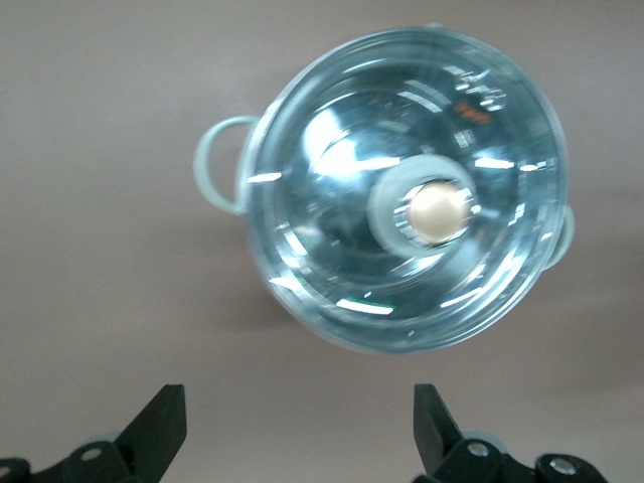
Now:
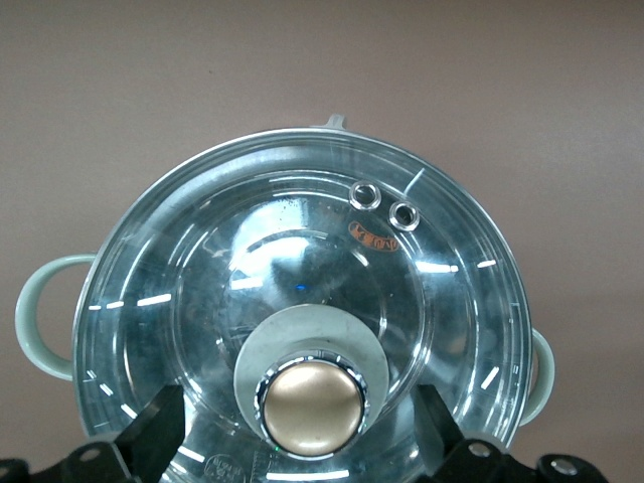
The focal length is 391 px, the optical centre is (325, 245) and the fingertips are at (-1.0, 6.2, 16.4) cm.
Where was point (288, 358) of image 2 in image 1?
[419, 183]
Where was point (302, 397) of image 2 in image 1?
[432, 206]
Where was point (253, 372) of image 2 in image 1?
[389, 197]
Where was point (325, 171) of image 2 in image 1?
[435, 63]
